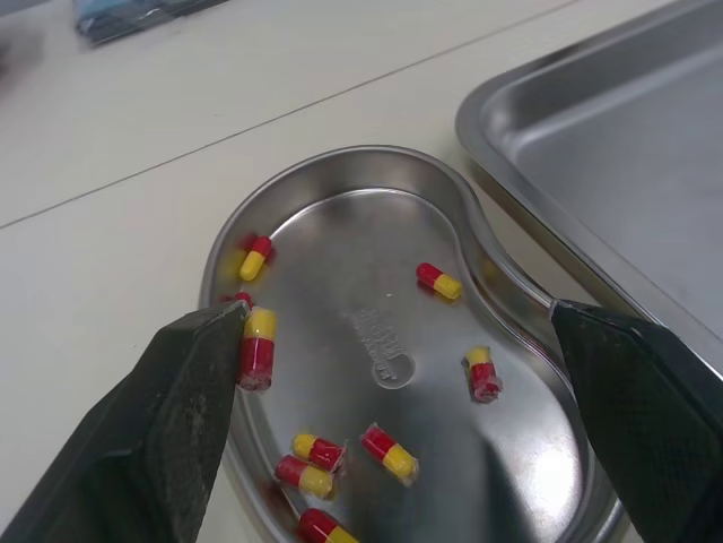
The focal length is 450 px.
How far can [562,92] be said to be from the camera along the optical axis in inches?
8.37

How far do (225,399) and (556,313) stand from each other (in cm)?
7.1

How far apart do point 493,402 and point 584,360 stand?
5.5 cm

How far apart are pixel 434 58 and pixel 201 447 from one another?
255 mm

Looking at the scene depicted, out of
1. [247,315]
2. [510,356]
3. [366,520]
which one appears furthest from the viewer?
[510,356]

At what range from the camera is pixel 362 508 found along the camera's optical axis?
0.126 m

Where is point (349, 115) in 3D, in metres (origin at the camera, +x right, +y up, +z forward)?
(-0.008, 0.082, 0.238)

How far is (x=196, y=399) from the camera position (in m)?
0.070

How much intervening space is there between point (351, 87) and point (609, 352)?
222 millimetres

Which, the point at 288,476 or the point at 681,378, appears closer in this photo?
the point at 681,378

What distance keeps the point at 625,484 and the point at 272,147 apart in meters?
0.208

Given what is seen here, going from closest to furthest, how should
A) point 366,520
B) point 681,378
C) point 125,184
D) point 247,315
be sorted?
point 681,378, point 247,315, point 366,520, point 125,184

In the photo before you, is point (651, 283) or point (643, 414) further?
point (651, 283)

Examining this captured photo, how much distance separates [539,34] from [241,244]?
0.220m

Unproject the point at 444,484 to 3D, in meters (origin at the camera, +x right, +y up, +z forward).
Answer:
(0.022, -0.061, 0.125)

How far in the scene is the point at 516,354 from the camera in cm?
14.3

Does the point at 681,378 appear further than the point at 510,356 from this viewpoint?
No

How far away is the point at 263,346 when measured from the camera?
99 millimetres

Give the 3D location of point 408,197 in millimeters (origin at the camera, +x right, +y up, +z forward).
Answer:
(18, 31, 191)

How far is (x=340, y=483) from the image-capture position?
13.1 centimetres

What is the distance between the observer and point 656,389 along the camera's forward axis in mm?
65

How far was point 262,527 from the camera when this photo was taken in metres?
0.112

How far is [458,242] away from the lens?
17.3cm
